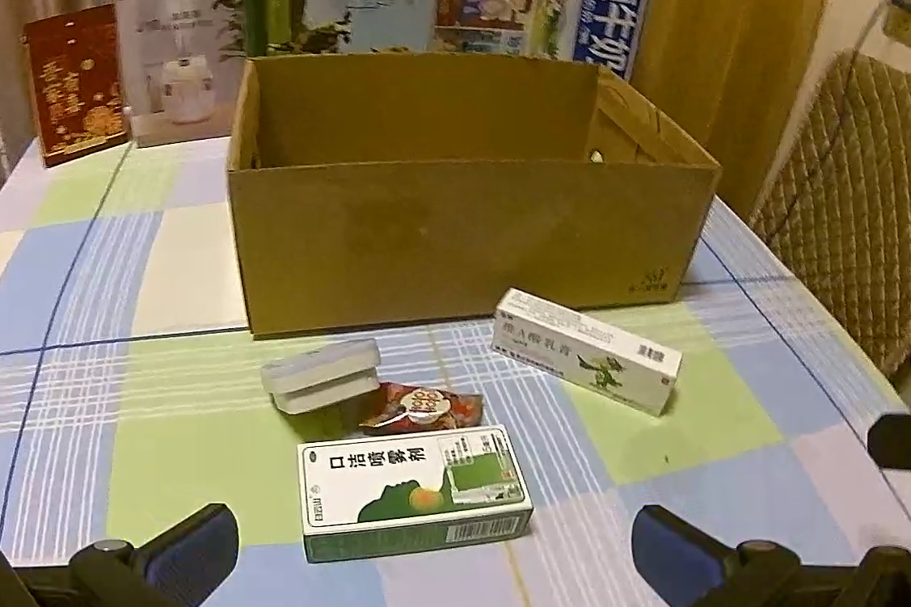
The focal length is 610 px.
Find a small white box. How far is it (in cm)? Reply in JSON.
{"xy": [615, 363], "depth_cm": 36.9}
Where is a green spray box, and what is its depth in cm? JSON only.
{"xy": [432, 491], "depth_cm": 29.1}
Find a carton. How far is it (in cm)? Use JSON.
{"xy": [395, 187], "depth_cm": 33.7}
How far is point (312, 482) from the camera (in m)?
0.288
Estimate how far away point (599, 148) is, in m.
0.548
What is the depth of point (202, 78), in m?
0.549
